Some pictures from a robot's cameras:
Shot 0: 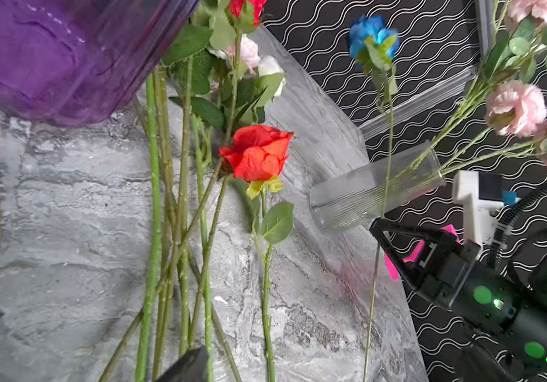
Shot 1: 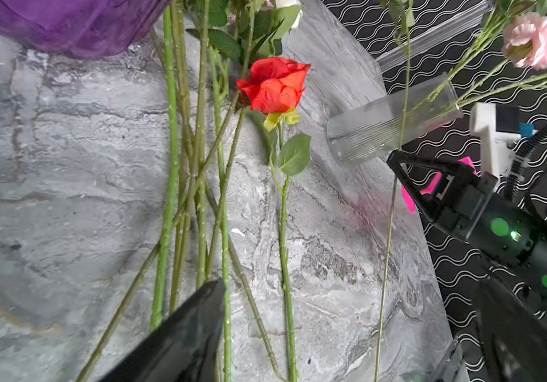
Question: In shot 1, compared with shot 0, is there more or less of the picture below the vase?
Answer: More

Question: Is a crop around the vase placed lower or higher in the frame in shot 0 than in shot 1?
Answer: Lower

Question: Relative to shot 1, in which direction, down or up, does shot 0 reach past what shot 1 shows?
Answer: Up

